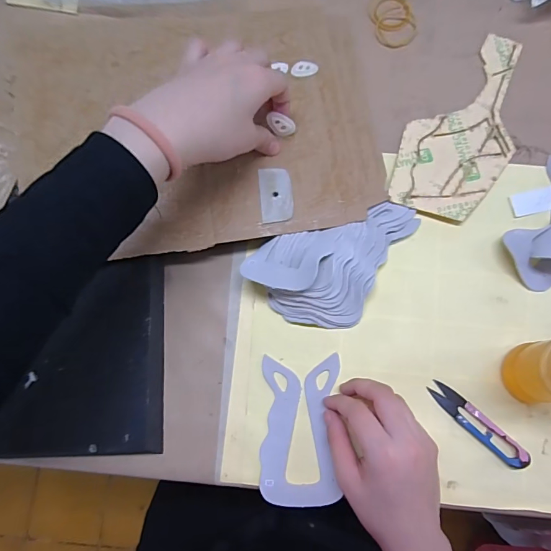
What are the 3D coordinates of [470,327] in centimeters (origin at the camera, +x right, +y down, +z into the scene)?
(17.4, 4.8, 33.1)

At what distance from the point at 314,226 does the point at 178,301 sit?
0.467 ft

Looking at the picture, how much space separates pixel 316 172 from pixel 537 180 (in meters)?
0.21

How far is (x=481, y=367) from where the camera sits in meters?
0.32

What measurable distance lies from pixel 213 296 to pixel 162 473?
16.2 cm

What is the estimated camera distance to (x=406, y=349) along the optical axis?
33.7cm

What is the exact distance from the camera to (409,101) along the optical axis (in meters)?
0.40

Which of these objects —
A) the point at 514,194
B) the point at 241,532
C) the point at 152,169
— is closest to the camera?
the point at 152,169

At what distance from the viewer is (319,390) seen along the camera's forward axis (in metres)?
0.34

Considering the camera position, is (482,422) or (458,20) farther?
(458,20)

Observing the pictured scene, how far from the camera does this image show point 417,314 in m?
0.34

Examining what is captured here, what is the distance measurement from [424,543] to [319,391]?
144 mm

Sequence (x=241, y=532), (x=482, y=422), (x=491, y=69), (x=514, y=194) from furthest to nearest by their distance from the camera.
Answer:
1. (x=241, y=532)
2. (x=491, y=69)
3. (x=514, y=194)
4. (x=482, y=422)

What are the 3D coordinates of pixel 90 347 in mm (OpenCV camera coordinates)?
(-153, 65, 342)

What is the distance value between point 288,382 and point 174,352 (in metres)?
0.11

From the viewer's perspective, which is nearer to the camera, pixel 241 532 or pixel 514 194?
pixel 514 194

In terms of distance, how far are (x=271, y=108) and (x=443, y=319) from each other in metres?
0.24

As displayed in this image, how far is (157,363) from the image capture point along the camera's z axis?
351mm

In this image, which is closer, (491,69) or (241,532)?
(491,69)

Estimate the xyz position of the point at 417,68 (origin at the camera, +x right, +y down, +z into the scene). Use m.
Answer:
(0.142, -0.196, 0.410)

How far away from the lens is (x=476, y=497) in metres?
0.29

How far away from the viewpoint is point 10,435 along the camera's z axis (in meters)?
0.32

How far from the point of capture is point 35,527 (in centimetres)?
98.1
